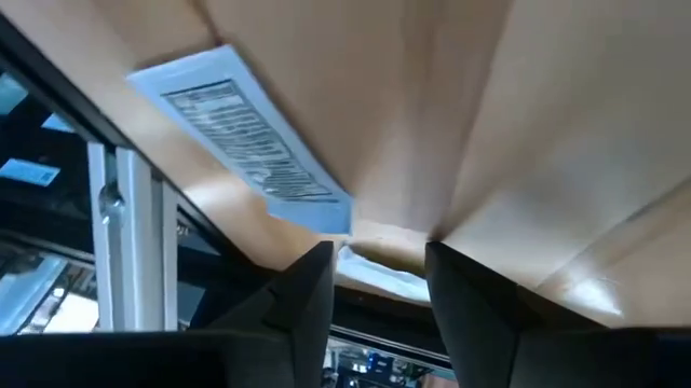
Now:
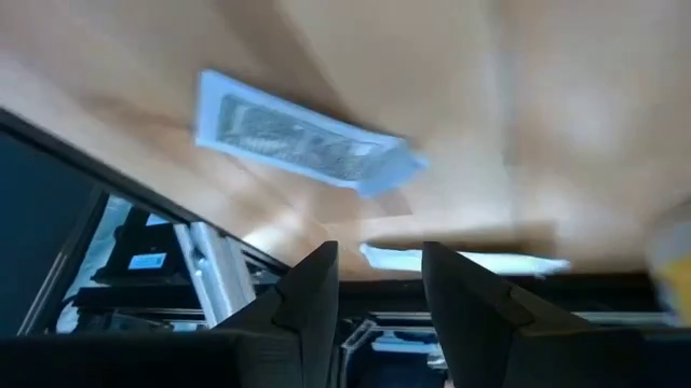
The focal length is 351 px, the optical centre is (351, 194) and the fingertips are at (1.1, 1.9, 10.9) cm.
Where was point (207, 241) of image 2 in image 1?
[132, 180]
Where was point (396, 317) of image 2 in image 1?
[342, 331]
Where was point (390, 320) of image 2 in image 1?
[338, 333]
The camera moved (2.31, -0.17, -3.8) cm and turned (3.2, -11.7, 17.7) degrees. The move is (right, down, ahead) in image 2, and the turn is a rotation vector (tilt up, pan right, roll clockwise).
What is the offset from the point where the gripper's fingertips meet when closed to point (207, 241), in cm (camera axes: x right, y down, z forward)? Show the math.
In image 1: (132, 180)
Lens distortion: small
Without the rotation = (132, 180) rotated by (-3.2, 11.7, -17.7) degrees = (228, 251)
Shift in x = 228 - 207 = 21 px
Pixels from centre = 228 - 351 = -123 px
Depth = (focal length · move right - pixels from centre · move ahead) / shift = (351 · 2.31 - (-123) · (-3.8)) / 21 = (810.81 - 467.4) / 21 = 343.41 / 21 = 16.4 cm
Right of the camera = (x - centre x) · depth / focal length = (207 - 351) · 16.4 / 351 = -6.7 cm
Down from the camera = (y - centre y) · depth / focal length = (241 - 194) · 16.4 / 351 = 2.2 cm
From the fingertips = (right, down, depth) - fingertips = (-6.7, 2.2, 16.4) - (1.1, 1.9, 10.9) = (-7.8, 0.3, 5.5) cm
Would the fingertips close on that exact spot? no
